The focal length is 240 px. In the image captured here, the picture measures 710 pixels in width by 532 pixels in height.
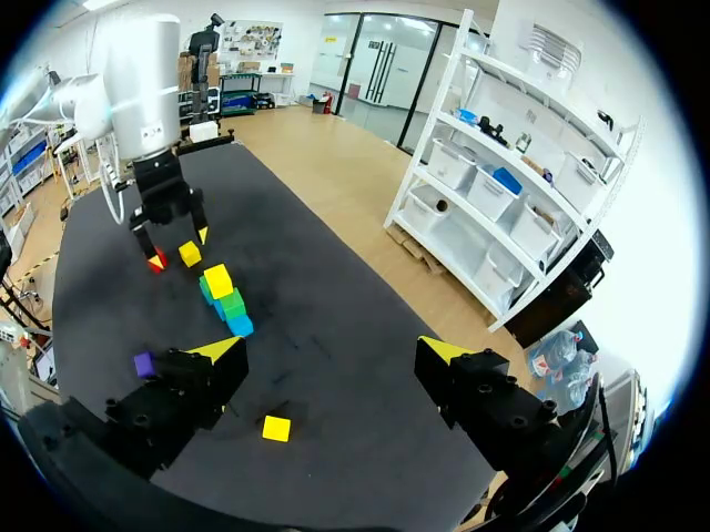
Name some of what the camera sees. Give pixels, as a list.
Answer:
- purple cube (144, 364)

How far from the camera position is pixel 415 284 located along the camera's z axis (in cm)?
140.8

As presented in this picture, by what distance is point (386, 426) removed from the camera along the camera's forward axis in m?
0.267

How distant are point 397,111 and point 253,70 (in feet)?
7.408

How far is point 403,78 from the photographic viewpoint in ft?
7.959

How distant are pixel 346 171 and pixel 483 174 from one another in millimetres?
1393

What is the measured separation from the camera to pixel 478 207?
1150mm

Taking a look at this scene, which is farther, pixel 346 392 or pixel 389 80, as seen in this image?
pixel 389 80

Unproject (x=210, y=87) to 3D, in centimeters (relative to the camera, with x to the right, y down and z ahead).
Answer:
(-163.8, -216.7, 201.7)

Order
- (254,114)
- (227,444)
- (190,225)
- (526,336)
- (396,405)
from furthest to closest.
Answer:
1. (254,114)
2. (526,336)
3. (190,225)
4. (396,405)
5. (227,444)

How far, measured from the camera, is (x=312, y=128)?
2847mm

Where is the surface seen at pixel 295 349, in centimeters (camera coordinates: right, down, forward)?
(-6.6, 13.5, 32.3)

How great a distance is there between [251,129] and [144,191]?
9.554 ft

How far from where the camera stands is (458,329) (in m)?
1.234

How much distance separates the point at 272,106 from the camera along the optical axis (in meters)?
3.121

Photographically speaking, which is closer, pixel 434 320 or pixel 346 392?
pixel 346 392

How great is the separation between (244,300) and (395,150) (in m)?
3.138

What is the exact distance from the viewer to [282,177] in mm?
1884
